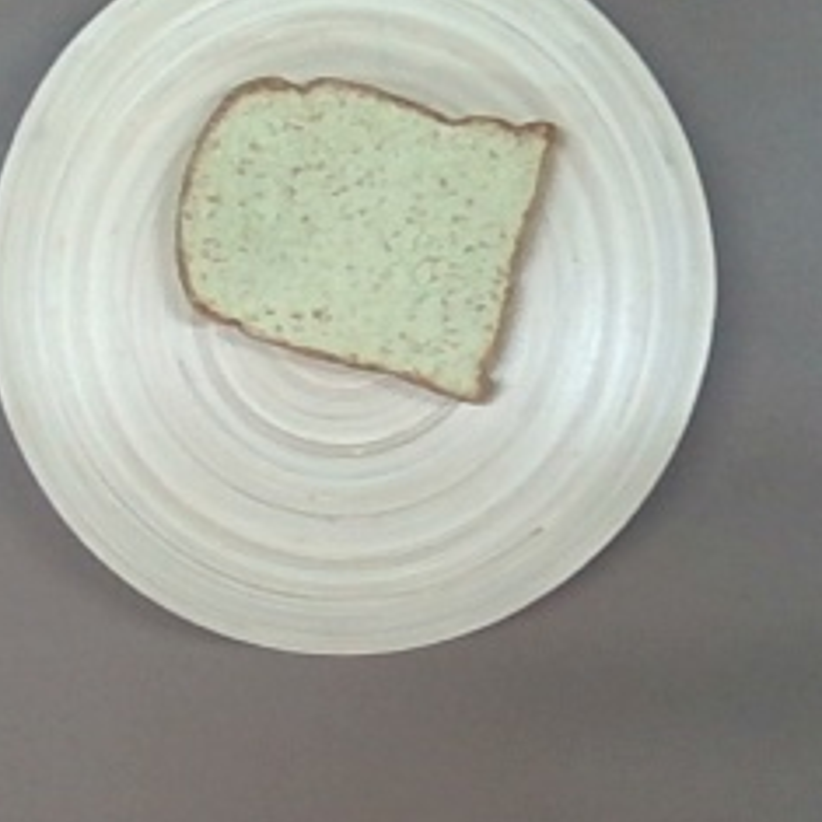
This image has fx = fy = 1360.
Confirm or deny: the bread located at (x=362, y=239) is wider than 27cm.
Nope

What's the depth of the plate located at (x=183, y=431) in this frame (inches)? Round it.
24

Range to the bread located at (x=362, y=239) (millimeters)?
564

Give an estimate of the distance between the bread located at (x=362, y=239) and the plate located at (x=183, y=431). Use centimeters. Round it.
11

